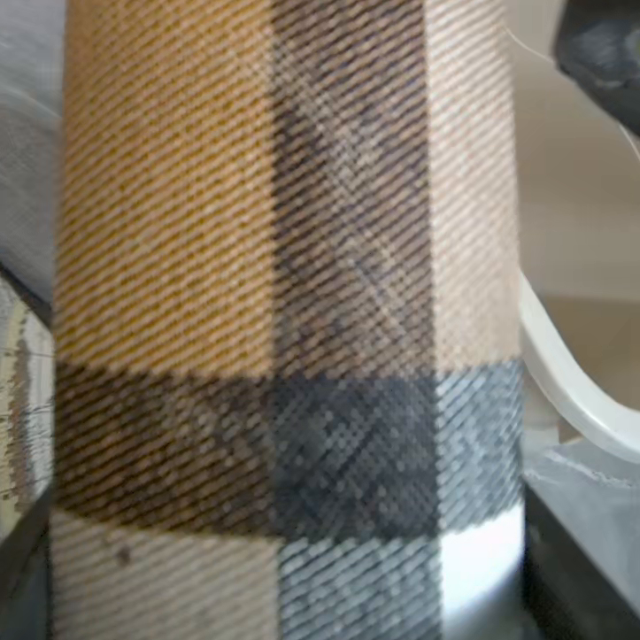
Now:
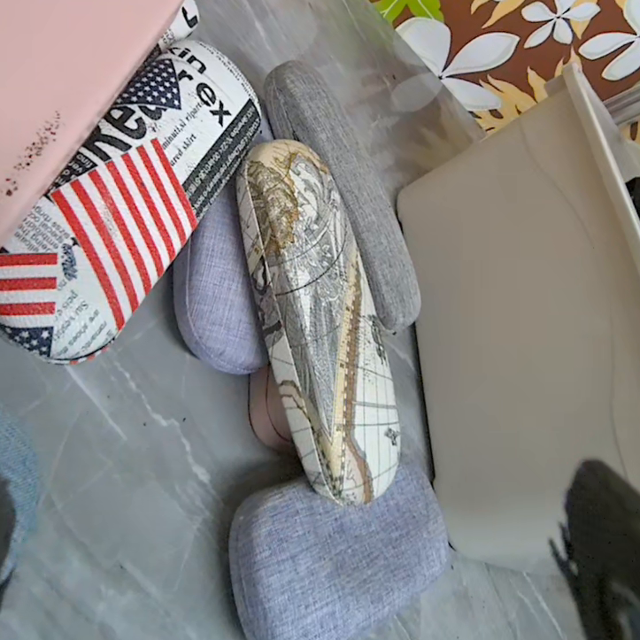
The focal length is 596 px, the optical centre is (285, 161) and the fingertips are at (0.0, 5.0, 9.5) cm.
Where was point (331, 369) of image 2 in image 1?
out of view
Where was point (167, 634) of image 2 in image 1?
out of view
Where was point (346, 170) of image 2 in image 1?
[11, 215]
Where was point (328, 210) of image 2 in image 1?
out of view
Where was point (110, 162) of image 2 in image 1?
out of view
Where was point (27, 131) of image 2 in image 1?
out of view
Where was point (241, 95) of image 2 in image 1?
out of view
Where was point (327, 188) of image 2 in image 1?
out of view
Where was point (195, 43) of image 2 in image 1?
out of view
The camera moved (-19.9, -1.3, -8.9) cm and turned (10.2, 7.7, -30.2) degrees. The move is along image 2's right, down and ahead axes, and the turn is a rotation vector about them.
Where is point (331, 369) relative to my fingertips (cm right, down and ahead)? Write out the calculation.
In image 1: out of view, so can't triangulate
Estimated depth ≈ 26.0 cm
Right of the camera ≈ 2.0 cm
Down from the camera ≈ 8.5 cm
Offset = (right, down, depth) - fingertips = (2.0, 8.5, 26.0) - (0.0, 5.0, 9.5) = (2.0, 3.5, 16.5) cm
Would closing now pinch that exact spot? no
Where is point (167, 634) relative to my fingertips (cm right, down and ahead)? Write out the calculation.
In image 1: out of view, so can't triangulate
Estimated depth ≈ 22.2 cm
Right of the camera ≈ -4.4 cm
Down from the camera ≈ 16.5 cm
Offset = (right, down, depth) - fingertips = (-4.4, 16.5, 22.2) - (0.0, 5.0, 9.5) = (-4.4, 11.5, 12.7) cm
Would closing now pinch that exact spot? no
